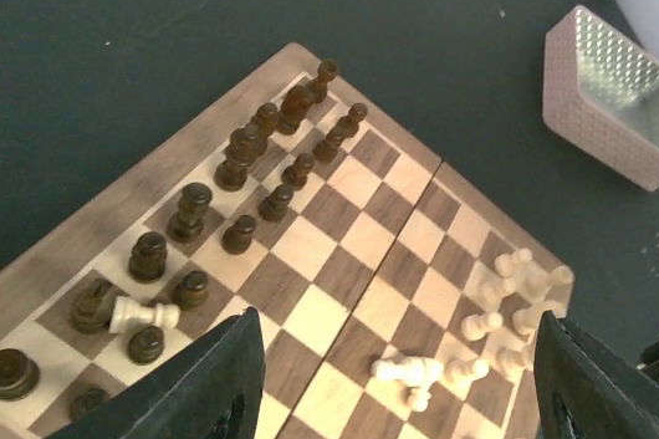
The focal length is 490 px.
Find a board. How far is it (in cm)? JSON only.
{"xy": [387, 228], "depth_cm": 32.1}
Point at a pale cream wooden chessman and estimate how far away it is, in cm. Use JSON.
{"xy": [129, 315], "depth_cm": 21.4}
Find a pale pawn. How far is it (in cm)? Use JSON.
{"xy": [475, 326], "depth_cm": 30.6}
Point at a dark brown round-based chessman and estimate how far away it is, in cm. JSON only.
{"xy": [146, 345], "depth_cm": 20.3}
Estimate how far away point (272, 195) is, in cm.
26.8
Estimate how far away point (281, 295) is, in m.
0.266
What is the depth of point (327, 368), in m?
0.259
